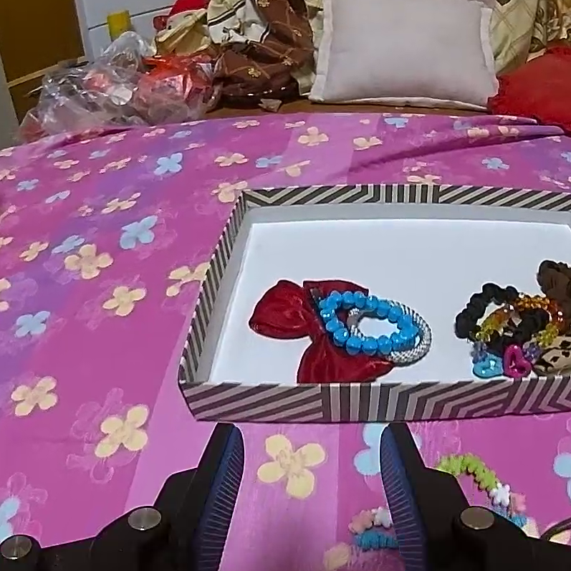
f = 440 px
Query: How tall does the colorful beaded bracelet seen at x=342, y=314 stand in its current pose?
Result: 0.029 m
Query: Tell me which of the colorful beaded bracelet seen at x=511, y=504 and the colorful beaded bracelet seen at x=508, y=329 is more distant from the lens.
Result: The colorful beaded bracelet seen at x=508, y=329
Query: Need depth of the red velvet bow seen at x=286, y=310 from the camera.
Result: 0.292 m
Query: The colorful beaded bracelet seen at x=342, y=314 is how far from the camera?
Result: 0.283 m
